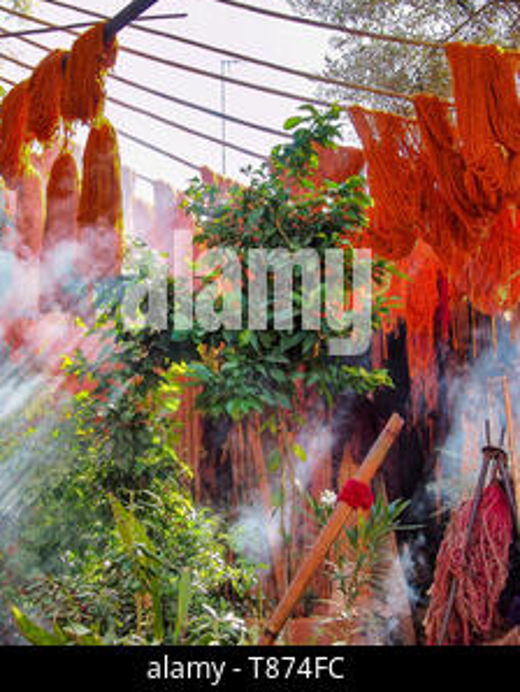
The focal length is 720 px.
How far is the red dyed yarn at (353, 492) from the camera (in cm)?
323.4
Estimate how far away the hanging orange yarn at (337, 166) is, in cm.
460.2
